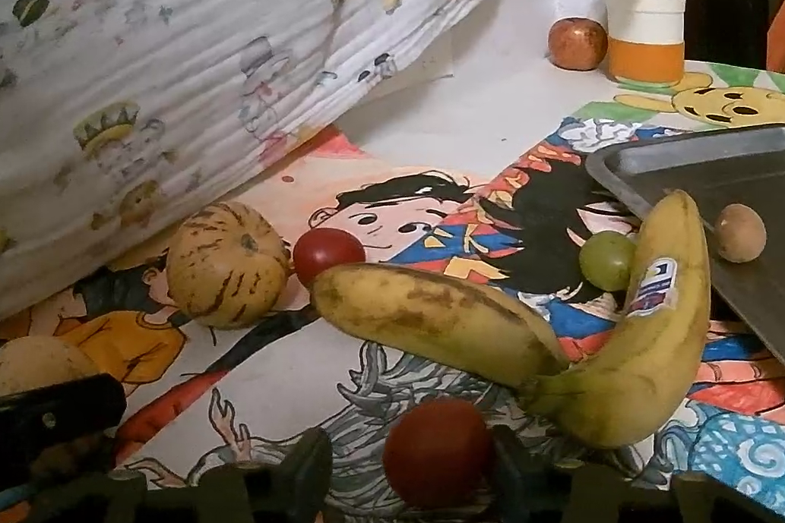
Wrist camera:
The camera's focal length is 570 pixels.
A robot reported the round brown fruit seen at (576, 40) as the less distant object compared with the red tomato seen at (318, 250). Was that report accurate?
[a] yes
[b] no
b
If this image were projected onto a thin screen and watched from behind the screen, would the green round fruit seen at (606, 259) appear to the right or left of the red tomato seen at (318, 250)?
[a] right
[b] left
b
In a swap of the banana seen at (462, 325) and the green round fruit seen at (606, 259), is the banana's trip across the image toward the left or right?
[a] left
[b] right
b
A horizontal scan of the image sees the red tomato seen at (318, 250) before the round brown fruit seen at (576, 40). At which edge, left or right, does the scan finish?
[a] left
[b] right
b
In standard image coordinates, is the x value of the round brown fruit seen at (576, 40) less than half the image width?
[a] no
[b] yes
a
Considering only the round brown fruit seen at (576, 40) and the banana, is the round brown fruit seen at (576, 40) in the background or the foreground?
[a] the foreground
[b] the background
b
